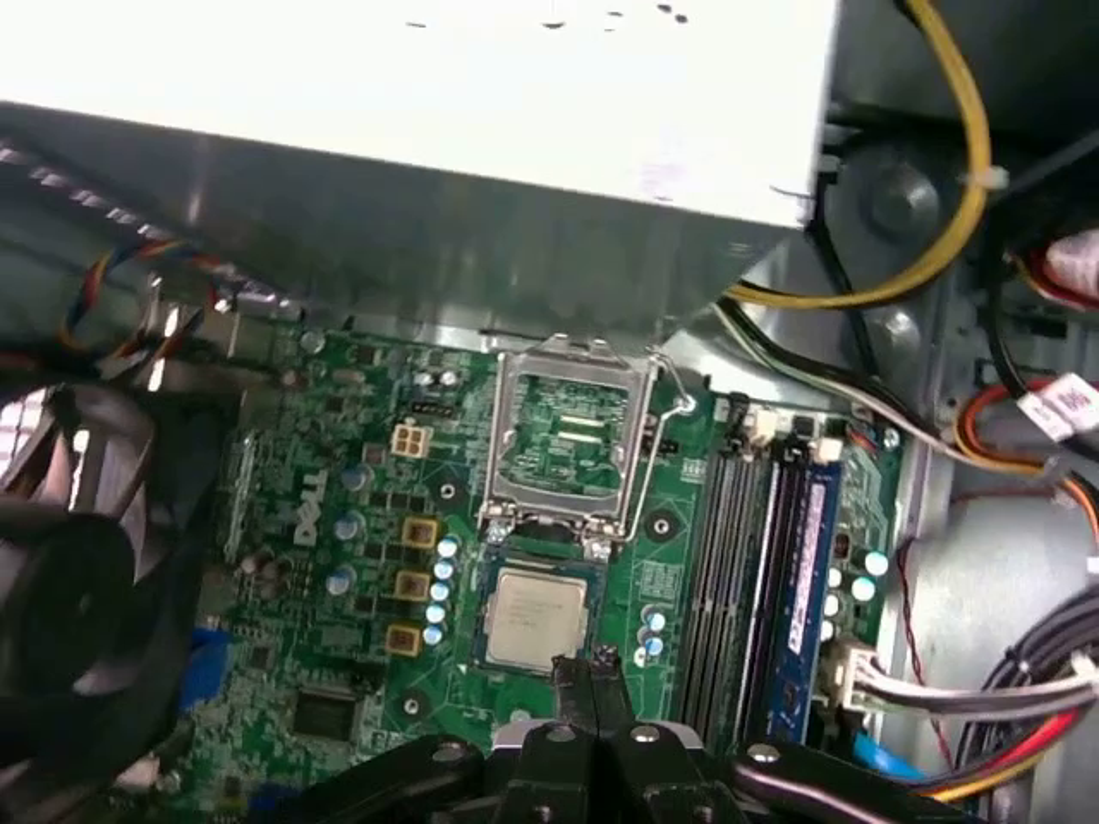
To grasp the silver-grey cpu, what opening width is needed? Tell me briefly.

For the silver-grey cpu, the width is 0.03 m.

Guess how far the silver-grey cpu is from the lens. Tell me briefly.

The estimated depth of the silver-grey cpu from the camera is 0.23 m.

